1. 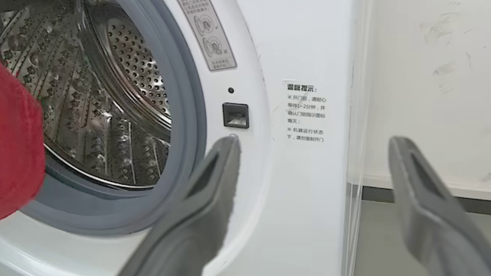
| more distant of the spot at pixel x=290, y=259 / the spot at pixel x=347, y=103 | The spot at pixel x=290, y=259. |
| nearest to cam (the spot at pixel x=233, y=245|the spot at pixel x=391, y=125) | The spot at pixel x=233, y=245. |
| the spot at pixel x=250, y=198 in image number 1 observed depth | 36.5 cm. |
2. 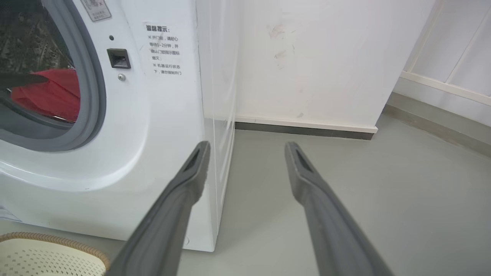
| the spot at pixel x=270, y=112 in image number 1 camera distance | 30.1 cm. |
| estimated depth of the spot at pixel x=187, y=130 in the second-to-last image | 36.0 cm. |
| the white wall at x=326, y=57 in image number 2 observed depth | 75.9 cm. |
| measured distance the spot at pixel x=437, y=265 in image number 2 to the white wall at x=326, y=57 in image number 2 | 76.6 cm. |
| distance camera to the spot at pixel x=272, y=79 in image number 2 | 83.6 cm. |
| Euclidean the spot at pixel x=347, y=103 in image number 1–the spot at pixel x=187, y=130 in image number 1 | 15.4 cm. |
